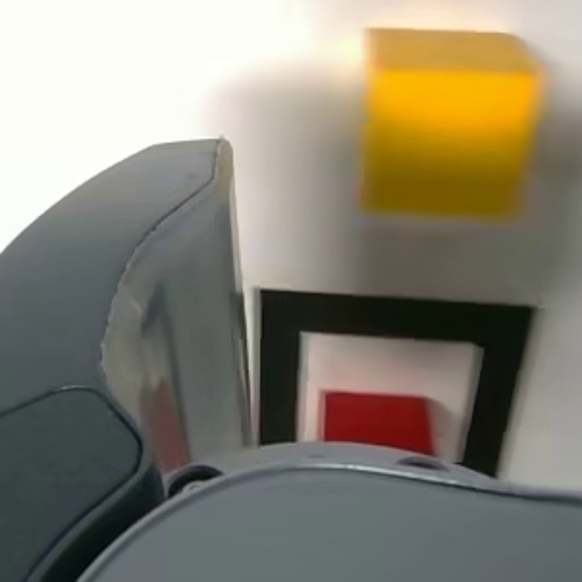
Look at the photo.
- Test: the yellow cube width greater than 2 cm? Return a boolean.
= True
